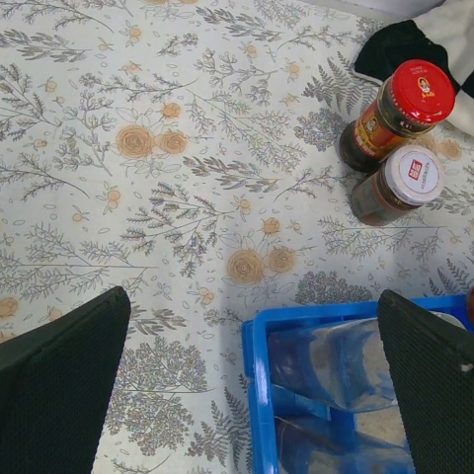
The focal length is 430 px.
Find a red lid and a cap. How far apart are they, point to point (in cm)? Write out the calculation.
Red lid: pixel (423, 89), depth ≈ 39.4 cm
Cap: pixel (414, 167), depth ≈ 42.0 cm
Gap across the image ≈ 6.8 cm
Depth gap = 42.0 − 39.4 = 2.6 cm
Distance = √(gap across the image² + depth gap²) = √(6.8² + 2.6²) = 7.3 cm
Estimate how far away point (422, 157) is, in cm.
42.5
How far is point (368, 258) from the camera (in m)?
0.492
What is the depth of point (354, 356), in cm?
25.4
